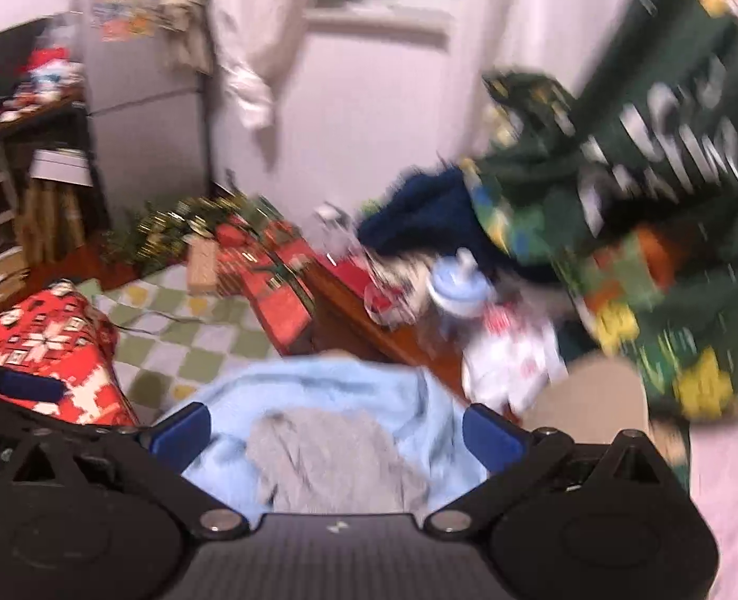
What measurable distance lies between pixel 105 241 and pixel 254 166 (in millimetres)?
819

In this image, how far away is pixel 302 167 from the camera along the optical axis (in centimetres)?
128.7

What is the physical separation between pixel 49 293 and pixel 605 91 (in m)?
0.95

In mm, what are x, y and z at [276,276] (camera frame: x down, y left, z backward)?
(-69, 270, -1127)

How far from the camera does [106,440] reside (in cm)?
6.9

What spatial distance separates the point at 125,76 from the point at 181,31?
31.4cm

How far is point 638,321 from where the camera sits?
1.276ft

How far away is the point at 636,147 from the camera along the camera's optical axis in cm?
30.3

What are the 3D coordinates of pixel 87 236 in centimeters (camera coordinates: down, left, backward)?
(-33.4, 139.5, -157.7)

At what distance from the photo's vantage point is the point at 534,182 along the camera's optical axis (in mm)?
403

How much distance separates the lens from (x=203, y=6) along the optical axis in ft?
3.48

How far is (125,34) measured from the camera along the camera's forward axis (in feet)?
3.49

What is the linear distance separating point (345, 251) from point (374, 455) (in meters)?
0.42

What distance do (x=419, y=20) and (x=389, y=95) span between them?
0.743ft

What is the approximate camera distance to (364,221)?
68.2 centimetres

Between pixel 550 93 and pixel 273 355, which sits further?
pixel 273 355

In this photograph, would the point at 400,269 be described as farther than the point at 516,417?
Yes

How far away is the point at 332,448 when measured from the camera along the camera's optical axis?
15.68 inches

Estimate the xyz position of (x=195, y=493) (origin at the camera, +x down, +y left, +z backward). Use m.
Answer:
(0.034, 0.030, -0.058)

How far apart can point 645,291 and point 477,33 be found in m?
0.51

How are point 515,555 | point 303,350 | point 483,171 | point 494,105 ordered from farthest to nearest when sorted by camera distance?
point 303,350 → point 494,105 → point 483,171 → point 515,555

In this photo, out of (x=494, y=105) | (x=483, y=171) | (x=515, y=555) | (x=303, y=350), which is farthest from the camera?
(x=303, y=350)
